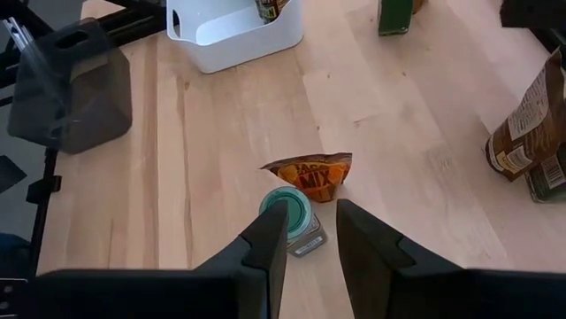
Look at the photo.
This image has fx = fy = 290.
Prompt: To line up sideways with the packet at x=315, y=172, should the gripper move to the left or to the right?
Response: right

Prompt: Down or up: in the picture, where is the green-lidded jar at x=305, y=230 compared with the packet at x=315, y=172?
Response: down

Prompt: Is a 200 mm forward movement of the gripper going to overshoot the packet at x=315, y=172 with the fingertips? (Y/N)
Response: Y

